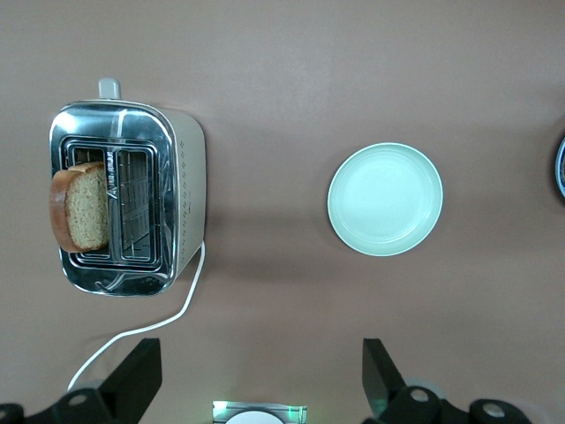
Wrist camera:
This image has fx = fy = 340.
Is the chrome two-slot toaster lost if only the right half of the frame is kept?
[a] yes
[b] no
[a] yes
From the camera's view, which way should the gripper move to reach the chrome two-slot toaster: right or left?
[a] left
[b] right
[a] left
